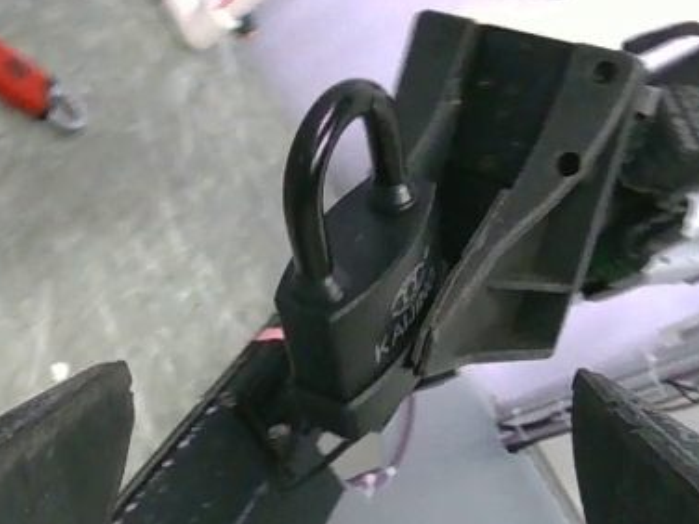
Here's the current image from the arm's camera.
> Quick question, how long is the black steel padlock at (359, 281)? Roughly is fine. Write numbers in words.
Four inches
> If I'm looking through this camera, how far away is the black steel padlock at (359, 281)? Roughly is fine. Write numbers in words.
Seven inches
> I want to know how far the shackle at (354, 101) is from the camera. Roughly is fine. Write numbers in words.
Seven inches
